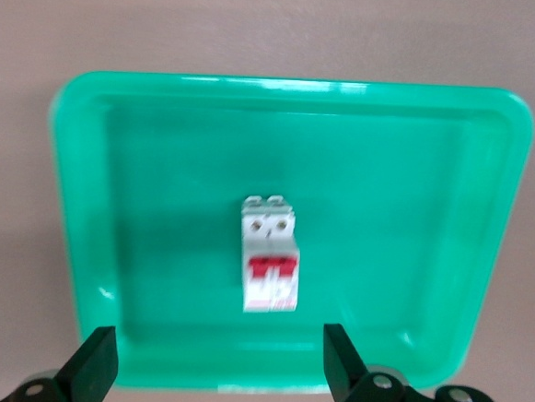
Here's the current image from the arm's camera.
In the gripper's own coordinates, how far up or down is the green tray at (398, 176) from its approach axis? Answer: It's 6.5 cm up in the gripper's frame.
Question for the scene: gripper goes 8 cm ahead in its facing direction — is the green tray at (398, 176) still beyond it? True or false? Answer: true
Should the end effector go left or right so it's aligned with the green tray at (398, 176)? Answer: Going by the photo, right.
